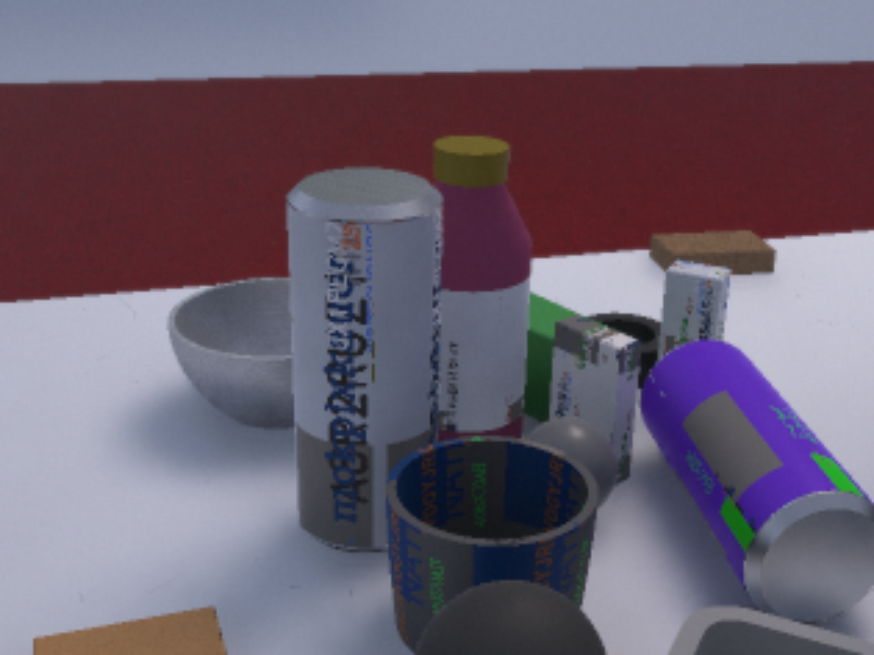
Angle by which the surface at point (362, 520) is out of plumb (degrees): 0°
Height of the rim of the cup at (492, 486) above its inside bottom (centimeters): 5cm
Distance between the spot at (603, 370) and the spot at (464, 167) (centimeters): 10cm
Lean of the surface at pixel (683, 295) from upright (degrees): 0°
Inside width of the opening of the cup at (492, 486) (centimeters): 6cm
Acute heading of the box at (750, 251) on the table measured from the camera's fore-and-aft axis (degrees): 78°
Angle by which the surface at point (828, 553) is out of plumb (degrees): 0°
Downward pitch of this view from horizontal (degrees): 23°
